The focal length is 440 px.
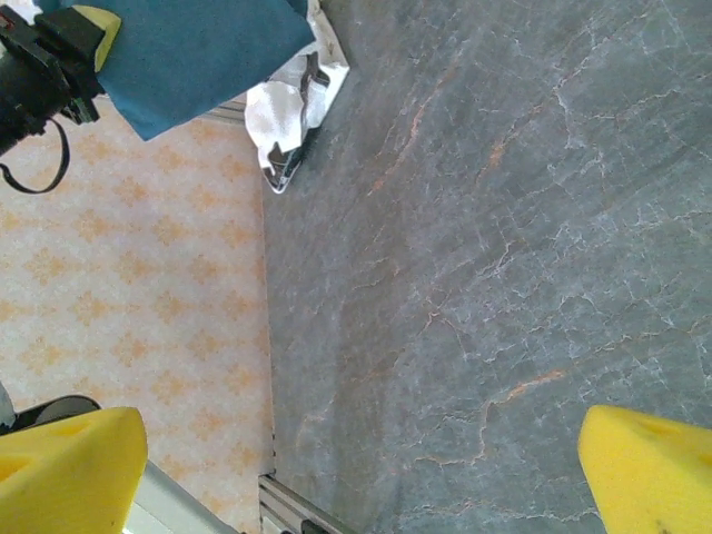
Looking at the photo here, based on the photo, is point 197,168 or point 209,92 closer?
point 209,92

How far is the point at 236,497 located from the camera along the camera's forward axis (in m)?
0.78

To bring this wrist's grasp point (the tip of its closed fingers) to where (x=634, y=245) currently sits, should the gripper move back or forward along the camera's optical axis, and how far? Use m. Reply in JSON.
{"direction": "forward", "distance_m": 0.155}

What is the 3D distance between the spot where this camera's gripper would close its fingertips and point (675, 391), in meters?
0.22

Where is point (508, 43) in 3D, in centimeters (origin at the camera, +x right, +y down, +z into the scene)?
(11.3, -16.6, 32.7)

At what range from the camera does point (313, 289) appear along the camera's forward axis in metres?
0.62

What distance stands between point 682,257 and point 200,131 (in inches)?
33.74

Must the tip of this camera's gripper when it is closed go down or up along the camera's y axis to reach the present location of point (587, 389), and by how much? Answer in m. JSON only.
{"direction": "down", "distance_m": 0.044}

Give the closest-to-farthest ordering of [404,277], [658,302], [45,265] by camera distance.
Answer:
[658,302], [404,277], [45,265]

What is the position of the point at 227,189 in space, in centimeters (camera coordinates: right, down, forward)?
(-27.1, -15.0, 88.3)

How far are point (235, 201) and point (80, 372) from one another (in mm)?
407

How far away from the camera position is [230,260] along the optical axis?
0.86 meters

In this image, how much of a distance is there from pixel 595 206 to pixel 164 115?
401 millimetres

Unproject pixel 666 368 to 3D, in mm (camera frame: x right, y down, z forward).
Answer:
(166, 57, 233)

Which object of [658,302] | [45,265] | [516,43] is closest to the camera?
[658,302]

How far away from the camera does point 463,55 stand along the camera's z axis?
0.37 metres

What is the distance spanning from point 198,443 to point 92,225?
1.390 ft

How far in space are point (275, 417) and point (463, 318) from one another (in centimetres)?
49.2

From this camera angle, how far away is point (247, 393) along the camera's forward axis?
0.83 metres

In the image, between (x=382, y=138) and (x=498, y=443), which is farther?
(x=382, y=138)

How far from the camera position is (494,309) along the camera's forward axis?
1.100ft

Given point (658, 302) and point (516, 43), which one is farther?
point (516, 43)

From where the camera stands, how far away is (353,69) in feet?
1.74

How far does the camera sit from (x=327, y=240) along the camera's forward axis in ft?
1.91

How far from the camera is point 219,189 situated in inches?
34.42

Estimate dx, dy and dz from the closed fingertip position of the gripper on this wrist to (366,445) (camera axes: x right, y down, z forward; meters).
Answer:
(0.006, 0.171, 0.398)

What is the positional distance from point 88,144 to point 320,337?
0.56 metres
